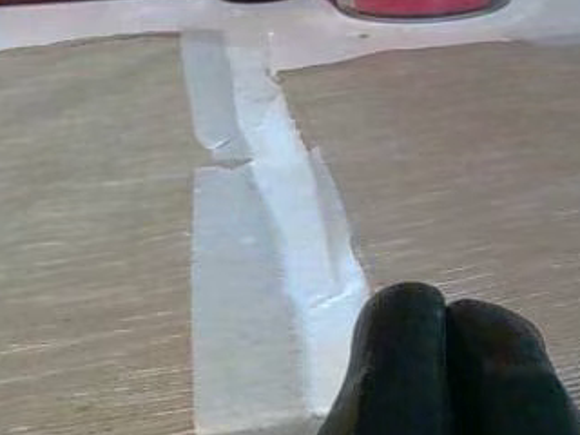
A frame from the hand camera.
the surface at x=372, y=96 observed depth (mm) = 308
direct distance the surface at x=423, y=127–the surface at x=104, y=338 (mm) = 145
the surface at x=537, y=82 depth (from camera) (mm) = 302
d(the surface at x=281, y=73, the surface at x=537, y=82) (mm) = 115
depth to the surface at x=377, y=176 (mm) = 241
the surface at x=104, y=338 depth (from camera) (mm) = 180
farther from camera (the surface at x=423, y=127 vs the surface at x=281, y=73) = surface at x=281, y=73
